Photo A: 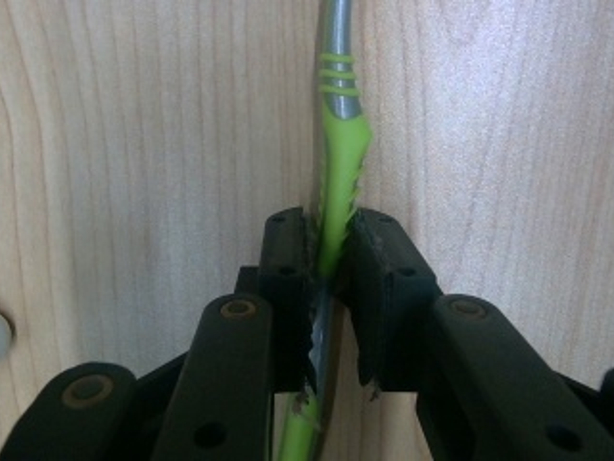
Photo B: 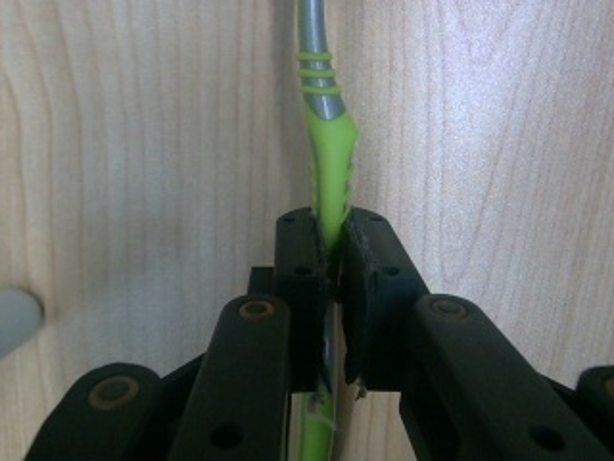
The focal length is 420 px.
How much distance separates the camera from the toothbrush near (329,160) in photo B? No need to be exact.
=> 3 in
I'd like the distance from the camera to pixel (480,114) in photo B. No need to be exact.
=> 4 in
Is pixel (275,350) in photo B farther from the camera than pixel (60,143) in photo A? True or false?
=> False
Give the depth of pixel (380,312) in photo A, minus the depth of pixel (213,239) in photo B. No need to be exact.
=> -2 in
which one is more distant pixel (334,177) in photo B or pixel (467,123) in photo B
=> Pixel (467,123) in photo B
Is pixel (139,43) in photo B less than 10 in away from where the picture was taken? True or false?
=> True
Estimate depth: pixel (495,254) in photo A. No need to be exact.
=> 4 in
